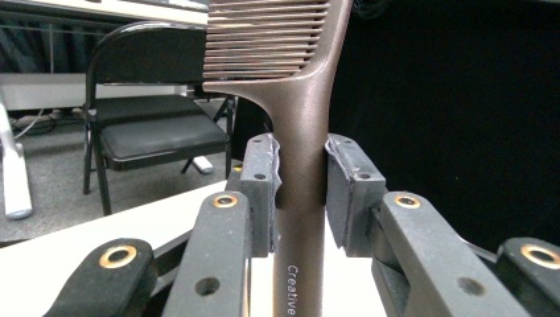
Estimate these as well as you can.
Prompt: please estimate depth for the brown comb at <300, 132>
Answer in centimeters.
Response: roughly 10 cm

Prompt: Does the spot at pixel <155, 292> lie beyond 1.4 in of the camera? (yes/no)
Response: yes

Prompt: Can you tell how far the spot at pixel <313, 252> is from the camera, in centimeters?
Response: roughly 10 cm

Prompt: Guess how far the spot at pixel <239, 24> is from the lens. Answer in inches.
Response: roughly 4 in

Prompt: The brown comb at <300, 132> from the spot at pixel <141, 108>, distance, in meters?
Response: roughly 1.00 m

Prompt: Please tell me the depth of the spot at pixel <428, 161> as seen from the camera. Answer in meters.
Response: roughly 0.94 m

